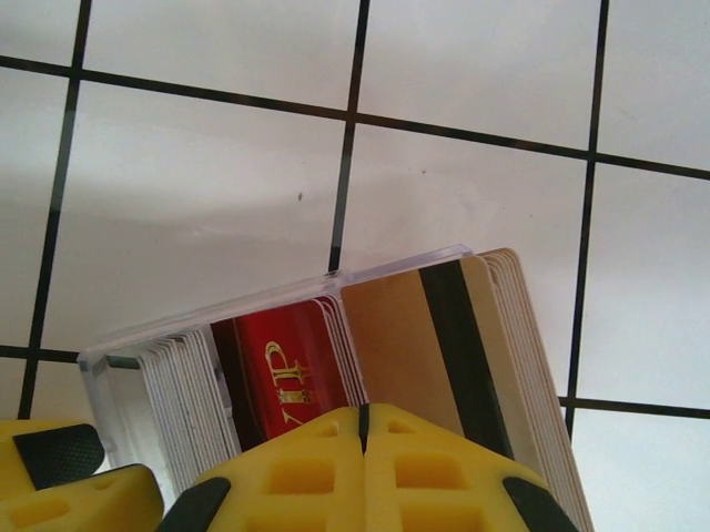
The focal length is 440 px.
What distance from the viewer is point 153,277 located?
0.511ft

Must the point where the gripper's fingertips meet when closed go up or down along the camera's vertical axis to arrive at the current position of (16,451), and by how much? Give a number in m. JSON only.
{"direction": "down", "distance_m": 0.018}

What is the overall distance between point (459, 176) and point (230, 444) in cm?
12.5

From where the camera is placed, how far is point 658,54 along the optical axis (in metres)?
0.184

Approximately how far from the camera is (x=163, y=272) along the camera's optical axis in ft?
0.513

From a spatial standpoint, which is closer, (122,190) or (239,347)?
(239,347)

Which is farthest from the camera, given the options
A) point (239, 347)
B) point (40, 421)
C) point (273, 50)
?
point (273, 50)

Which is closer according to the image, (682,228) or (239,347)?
(239,347)

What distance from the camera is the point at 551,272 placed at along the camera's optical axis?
174 mm

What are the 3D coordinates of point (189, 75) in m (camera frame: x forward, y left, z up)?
(0.160, 0.061, 0.072)

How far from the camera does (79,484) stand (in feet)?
0.327

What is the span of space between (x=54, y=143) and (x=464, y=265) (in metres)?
0.149

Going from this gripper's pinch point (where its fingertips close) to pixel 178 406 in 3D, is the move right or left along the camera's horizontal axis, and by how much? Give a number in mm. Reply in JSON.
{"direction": "left", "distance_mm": 43}

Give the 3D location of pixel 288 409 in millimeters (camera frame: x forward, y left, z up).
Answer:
(104, 16, -33)

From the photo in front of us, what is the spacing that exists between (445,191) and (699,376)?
0.433 ft

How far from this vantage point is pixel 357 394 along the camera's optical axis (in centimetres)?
10.1

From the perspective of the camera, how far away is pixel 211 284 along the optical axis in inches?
6.22

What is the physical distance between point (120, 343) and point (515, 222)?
0.154 meters

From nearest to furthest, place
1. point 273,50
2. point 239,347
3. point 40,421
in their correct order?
point 239,347 → point 40,421 → point 273,50

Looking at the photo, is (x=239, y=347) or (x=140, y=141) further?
(x=140, y=141)

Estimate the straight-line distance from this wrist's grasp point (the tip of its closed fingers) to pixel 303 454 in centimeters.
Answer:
2.5

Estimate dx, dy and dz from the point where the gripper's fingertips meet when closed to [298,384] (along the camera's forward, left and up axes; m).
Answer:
(0.010, 0.015, 0.008)

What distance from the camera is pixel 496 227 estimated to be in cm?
17.2

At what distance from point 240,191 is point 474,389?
110mm

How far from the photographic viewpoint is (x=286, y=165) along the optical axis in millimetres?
163

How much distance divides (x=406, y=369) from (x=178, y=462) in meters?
0.058

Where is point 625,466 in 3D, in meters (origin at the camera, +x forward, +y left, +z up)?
(0.175, -0.109, -0.079)
